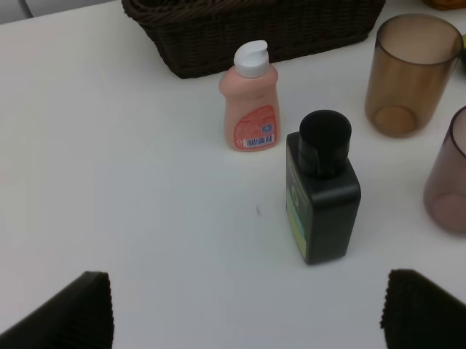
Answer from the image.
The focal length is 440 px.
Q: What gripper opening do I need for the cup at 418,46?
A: ~2.5 inches
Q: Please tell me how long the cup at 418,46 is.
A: ~4.4 inches
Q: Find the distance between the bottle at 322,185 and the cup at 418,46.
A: ~8.1 inches
